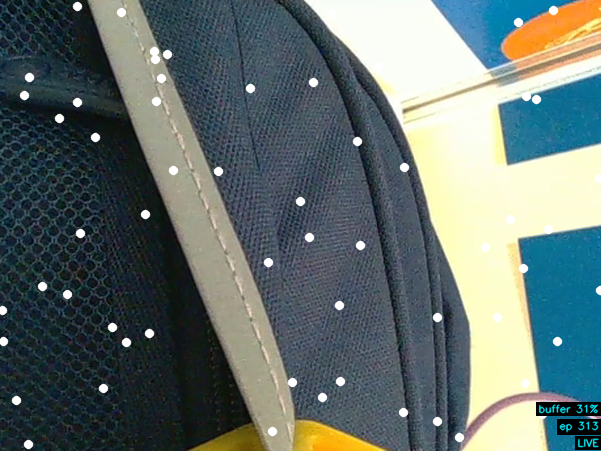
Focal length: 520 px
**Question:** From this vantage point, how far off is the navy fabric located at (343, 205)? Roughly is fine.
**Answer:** 13 cm

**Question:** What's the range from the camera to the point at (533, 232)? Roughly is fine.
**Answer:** 76 cm

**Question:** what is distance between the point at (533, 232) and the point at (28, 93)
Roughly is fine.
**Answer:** 77 cm

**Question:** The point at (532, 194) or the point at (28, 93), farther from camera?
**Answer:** the point at (532, 194)

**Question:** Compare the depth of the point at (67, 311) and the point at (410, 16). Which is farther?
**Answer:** the point at (410, 16)

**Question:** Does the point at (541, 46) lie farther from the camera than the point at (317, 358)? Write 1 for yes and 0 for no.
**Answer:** 1

